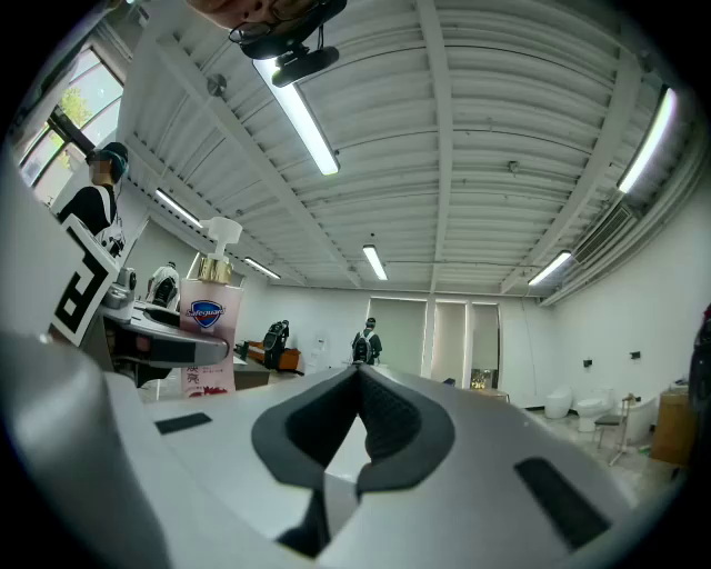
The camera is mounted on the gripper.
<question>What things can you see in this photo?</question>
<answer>There is a pump bottle, a gripper, several people, ceiling lights, window blinds, a stool and white toilet-like fixtures.</answer>
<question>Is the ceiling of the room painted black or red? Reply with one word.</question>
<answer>Neither</answer>
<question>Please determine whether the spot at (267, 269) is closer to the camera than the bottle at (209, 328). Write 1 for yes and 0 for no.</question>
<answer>0</answer>
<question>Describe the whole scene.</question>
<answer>A wide-angle camera looks past a gripper with dark pads into a large, bright room with white walls and long lights overhead. A pink Safeguard pump bottle stands on the left near another device with a black and white marker. People wearing backpack-like gear are further back, and white fixtures and a brown box sit on the right.</answer>
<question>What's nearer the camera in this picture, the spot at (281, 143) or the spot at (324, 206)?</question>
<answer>spot at (281, 143)</answer>
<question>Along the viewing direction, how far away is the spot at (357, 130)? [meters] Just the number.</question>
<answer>1.30</answer>
